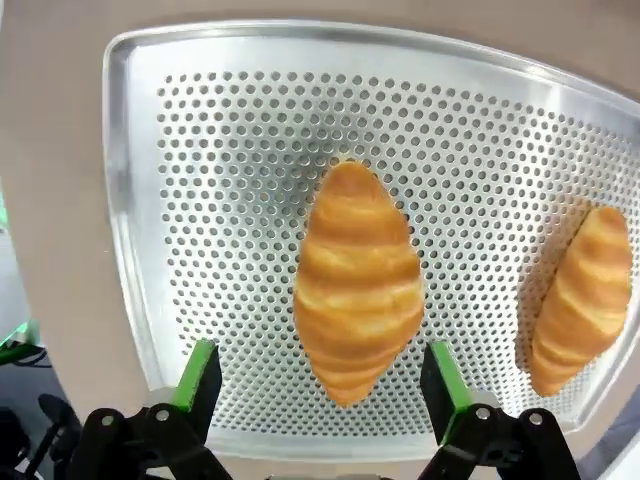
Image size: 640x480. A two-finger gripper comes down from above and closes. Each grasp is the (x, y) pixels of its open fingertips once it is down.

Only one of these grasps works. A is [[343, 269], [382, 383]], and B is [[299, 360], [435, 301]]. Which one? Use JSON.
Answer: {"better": "B", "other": "finger_hits_object"}

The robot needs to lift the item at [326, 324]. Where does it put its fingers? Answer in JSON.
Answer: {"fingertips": [[274, 299], [436, 299]]}

